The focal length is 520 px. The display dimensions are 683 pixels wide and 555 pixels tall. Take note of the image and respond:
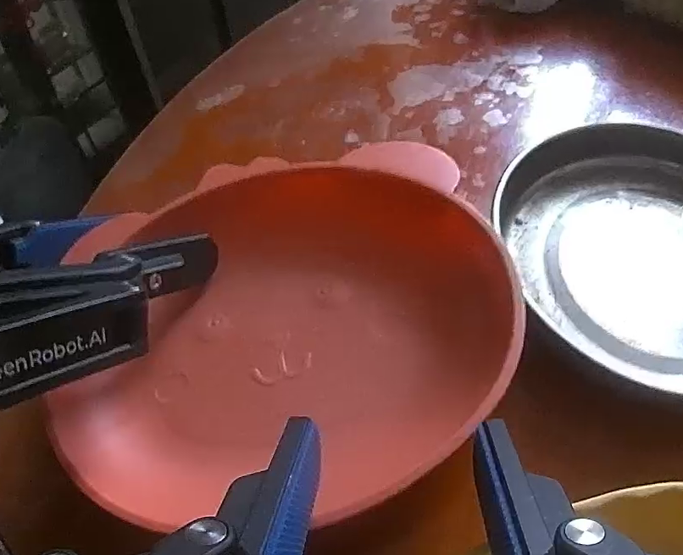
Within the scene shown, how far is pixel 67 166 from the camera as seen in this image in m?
1.29

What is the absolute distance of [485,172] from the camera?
0.23 metres

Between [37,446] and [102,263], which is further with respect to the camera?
[37,446]

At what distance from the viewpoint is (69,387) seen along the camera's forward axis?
154mm

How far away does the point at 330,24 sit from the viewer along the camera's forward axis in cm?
35.8

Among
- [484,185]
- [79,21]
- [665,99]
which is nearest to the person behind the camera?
[484,185]

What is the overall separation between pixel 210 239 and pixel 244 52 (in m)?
0.21

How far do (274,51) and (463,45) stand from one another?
12.9 centimetres

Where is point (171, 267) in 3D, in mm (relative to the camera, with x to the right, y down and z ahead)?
(-58, -4, 172)

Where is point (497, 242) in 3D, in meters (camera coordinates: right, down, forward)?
(0.049, -0.011, 0.158)

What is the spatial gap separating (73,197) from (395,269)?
1388 millimetres

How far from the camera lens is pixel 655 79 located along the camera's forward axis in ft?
0.88

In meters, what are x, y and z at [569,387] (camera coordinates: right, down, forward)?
(0.074, 0.036, 0.157)

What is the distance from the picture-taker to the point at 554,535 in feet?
0.23

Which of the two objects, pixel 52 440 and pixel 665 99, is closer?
pixel 52 440

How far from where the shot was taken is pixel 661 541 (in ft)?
0.34

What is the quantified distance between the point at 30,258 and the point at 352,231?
0.417 feet

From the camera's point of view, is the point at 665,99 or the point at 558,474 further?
the point at 665,99

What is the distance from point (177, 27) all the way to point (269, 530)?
56.31 inches

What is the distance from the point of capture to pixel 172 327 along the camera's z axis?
18.5cm

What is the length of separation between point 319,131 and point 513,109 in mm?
104

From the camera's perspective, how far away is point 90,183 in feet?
4.66

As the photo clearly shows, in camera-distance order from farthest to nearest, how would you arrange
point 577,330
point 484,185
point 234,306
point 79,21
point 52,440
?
1. point 79,21
2. point 484,185
3. point 234,306
4. point 577,330
5. point 52,440
